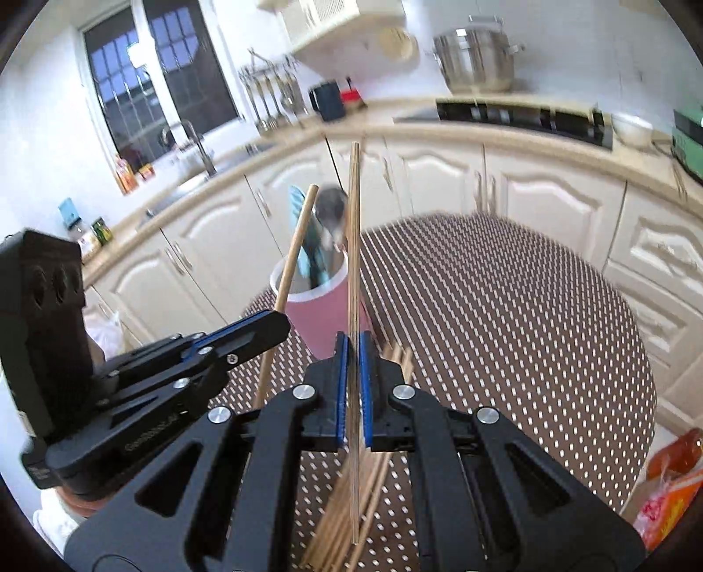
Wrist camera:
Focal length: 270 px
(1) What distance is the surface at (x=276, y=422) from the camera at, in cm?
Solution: I'd estimate 6.4 cm.
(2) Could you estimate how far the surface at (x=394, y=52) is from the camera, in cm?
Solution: About 109.1 cm.
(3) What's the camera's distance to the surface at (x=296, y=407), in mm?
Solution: Approximately 70 mm.
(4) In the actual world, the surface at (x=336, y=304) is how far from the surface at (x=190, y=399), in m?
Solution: Looks like 0.167 m.
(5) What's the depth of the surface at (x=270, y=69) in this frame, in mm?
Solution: The camera is 1277 mm from the surface at (x=270, y=69).
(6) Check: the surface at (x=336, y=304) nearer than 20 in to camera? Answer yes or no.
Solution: Yes.
